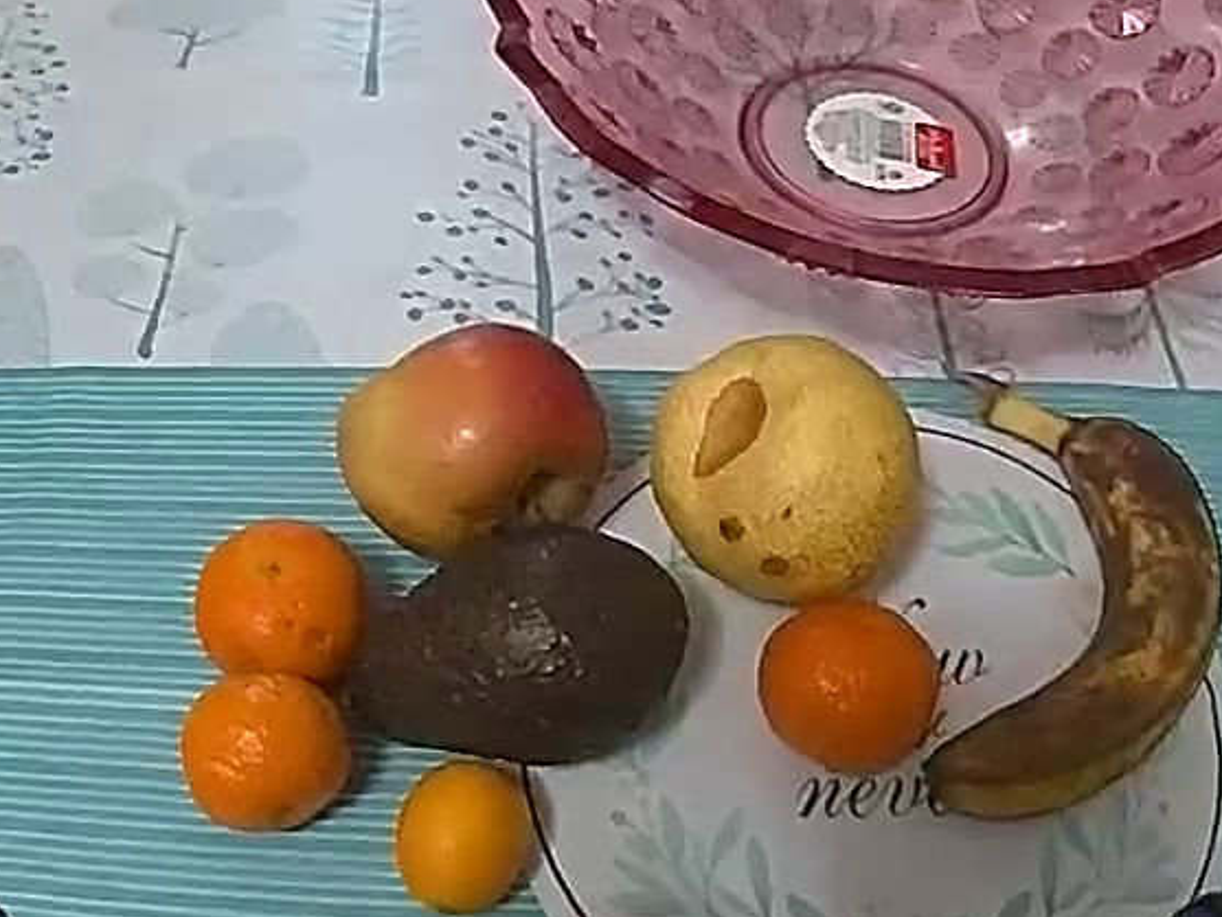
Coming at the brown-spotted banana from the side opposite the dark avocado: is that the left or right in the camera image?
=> right
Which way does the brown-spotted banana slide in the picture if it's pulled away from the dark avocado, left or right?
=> right
